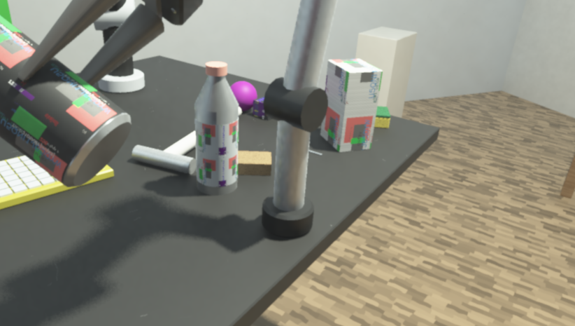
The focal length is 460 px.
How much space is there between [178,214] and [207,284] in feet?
0.51

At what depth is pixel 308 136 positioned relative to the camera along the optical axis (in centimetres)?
58.1

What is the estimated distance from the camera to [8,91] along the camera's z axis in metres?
0.29

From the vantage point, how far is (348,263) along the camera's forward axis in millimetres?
2020

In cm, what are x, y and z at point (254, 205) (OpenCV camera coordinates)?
(-5.0, 6.4, 69.0)

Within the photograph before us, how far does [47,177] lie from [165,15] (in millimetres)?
416

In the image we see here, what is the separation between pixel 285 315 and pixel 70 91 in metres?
1.55

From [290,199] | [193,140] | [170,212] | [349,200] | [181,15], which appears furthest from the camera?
[193,140]

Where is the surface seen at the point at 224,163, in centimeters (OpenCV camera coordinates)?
(-9.4, 0.0, 69.0)

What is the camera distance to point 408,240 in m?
2.20

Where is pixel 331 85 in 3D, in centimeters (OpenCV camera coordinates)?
(8.4, -14.7, 88.2)

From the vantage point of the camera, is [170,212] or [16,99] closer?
[16,99]

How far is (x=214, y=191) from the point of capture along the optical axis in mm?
707

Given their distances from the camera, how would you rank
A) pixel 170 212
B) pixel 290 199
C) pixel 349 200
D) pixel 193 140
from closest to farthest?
pixel 290 199, pixel 170 212, pixel 349 200, pixel 193 140

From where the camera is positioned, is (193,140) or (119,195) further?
(193,140)

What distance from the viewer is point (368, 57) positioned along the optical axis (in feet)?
9.12

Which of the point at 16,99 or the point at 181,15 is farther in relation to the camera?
the point at 181,15

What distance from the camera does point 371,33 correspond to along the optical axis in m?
2.78

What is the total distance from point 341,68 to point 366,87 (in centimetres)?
5.7

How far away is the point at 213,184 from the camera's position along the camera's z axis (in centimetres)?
70.1

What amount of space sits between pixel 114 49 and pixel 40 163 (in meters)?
0.12

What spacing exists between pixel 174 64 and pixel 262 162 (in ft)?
2.37

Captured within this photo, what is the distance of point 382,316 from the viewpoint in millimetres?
1746
